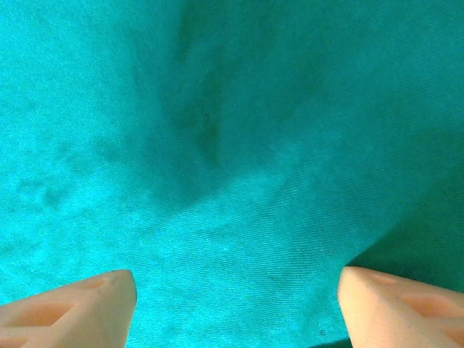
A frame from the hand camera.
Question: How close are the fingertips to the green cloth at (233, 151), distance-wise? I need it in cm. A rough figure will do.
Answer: 4 centimetres

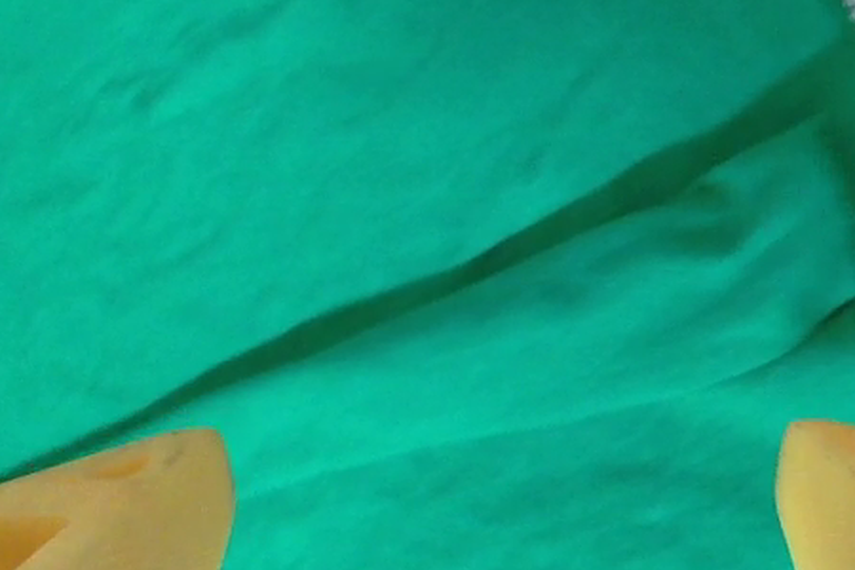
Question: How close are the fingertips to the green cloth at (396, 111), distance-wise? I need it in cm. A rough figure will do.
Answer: 14 centimetres

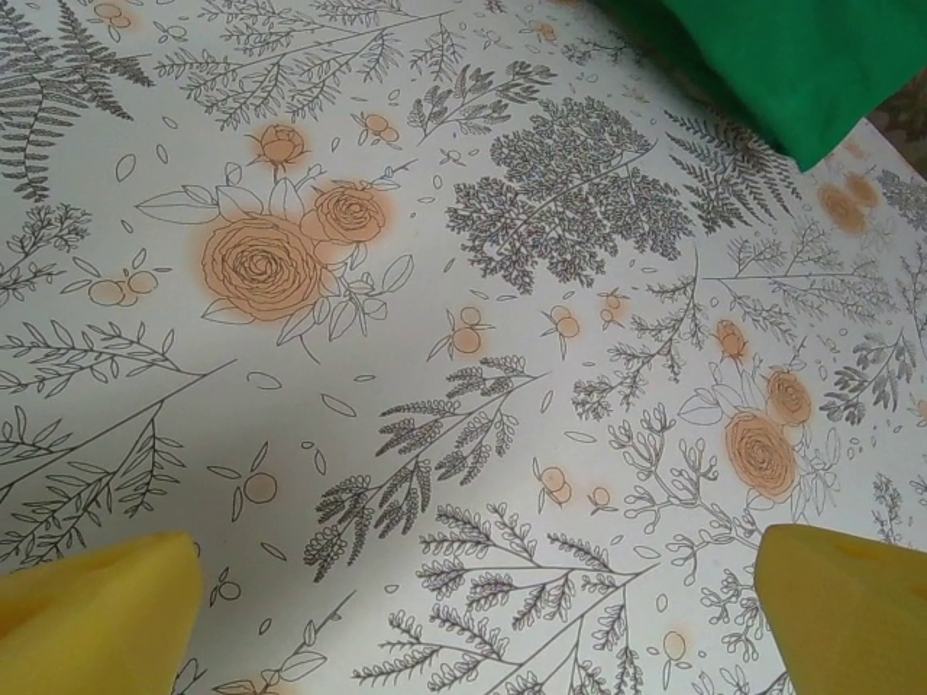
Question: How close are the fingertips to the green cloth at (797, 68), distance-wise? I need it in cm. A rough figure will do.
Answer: 32 centimetres

